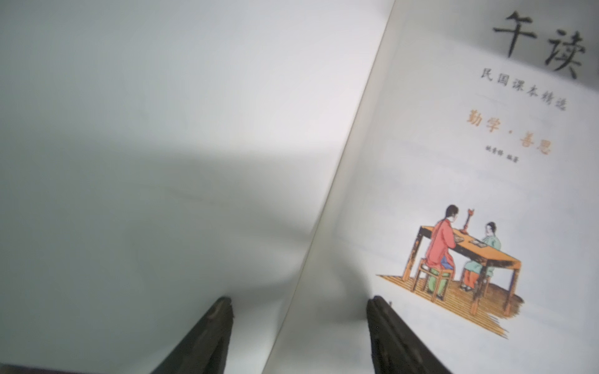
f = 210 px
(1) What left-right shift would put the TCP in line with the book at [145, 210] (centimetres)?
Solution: Left 7 centimetres
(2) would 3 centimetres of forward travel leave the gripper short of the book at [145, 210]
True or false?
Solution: False
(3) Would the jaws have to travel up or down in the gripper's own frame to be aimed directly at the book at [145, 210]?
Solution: Up
